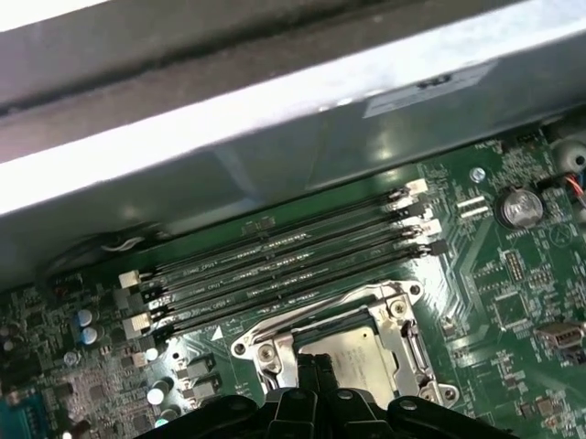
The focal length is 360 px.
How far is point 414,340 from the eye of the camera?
0.587 feet

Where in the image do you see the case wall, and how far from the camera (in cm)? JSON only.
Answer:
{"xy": [276, 110], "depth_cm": 4.0}

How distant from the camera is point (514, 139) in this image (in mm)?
194

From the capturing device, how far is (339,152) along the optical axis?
127 mm

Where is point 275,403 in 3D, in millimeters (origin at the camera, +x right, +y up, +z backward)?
(-5, -51, -101)

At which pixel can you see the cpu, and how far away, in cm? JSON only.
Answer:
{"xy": [353, 352], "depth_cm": 17.6}

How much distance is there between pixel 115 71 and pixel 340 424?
0.307 ft

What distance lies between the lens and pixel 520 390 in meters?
0.185

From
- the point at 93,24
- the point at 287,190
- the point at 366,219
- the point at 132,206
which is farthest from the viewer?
the point at 366,219

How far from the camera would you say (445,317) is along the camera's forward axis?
0.186 metres

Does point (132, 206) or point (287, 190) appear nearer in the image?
point (132, 206)

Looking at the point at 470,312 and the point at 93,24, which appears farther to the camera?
the point at 470,312

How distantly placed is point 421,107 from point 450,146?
9.7 centimetres

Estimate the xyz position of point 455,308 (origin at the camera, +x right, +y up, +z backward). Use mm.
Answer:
(84, -44, -187)

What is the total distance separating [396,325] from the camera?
7.02 inches

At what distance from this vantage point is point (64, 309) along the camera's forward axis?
0.600 feet

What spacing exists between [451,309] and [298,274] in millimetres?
82

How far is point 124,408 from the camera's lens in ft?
0.590

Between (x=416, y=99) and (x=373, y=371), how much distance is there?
0.441 feet
